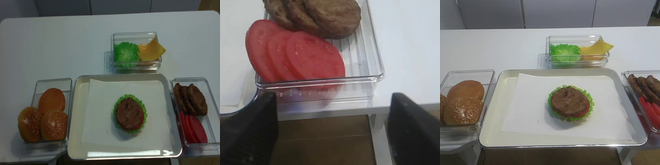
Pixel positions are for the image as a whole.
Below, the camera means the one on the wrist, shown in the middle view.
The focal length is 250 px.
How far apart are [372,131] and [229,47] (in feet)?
2.792

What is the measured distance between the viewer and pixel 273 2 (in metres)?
0.310

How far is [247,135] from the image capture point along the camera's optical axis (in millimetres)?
87

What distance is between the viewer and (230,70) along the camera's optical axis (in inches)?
12.88

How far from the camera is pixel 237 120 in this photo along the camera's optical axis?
91 millimetres

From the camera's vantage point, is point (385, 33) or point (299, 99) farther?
point (385, 33)

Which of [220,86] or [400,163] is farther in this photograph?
[220,86]

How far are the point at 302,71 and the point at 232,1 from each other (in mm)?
213

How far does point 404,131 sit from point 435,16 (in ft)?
1.058

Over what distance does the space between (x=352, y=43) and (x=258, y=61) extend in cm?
13.8

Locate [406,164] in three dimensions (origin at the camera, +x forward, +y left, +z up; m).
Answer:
(0.101, -0.029, -0.031)

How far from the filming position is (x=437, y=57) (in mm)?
332

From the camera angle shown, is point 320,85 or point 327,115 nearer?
point 320,85

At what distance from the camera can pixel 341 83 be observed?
26.2 cm

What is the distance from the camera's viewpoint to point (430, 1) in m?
0.390

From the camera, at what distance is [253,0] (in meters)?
0.398

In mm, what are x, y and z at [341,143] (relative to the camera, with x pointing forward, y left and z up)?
(1115, -51, -257)
